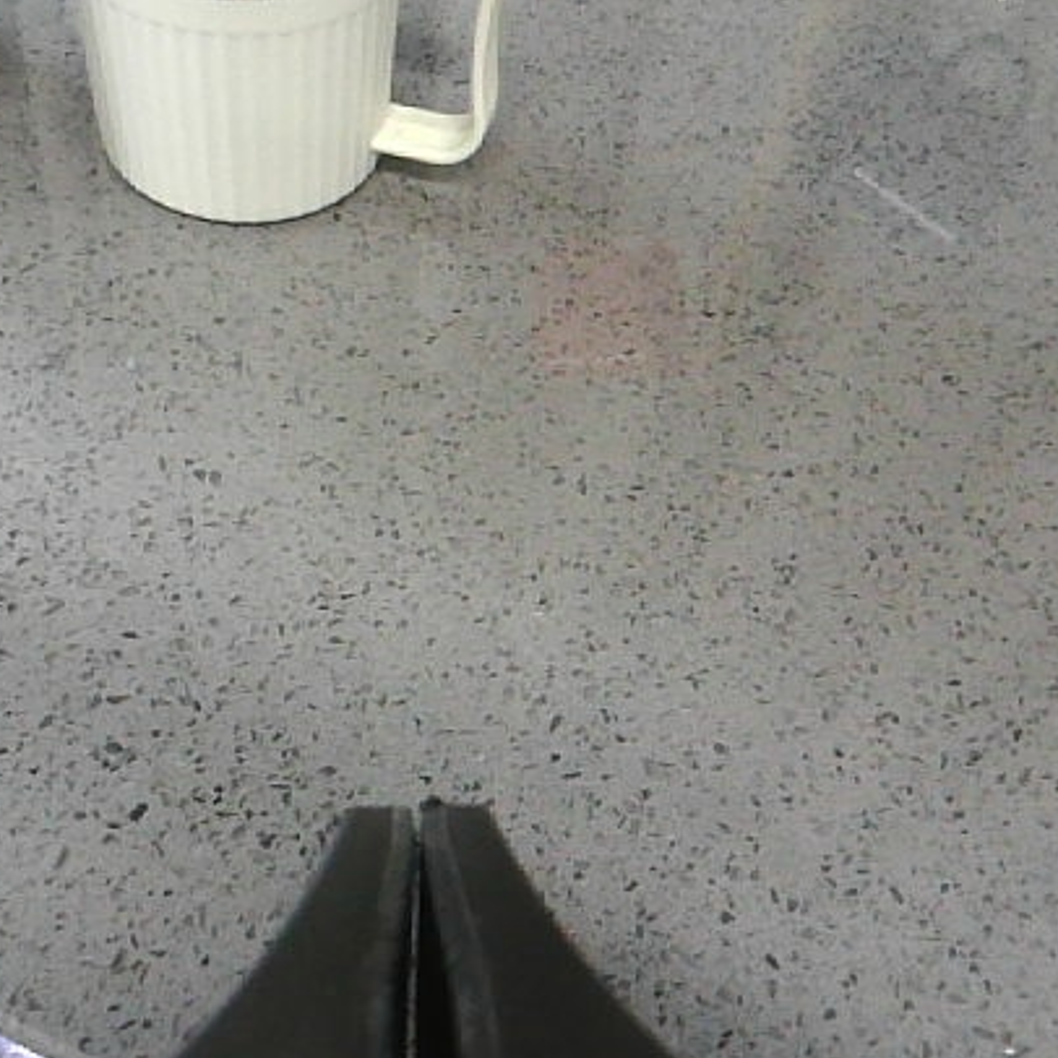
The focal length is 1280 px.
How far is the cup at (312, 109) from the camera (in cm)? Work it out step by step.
Physical size: about 9.9 cm
Opposite edges: (95, 109), (493, 109)
Size in pixels = 493 - 95 = 398 px
Depth = focal length * physical size / size in pixels = 1280 * 9.9 / 398 = 31.8 cm
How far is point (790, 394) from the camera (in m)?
0.309
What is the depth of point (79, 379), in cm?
29.4
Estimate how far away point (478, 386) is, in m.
0.303
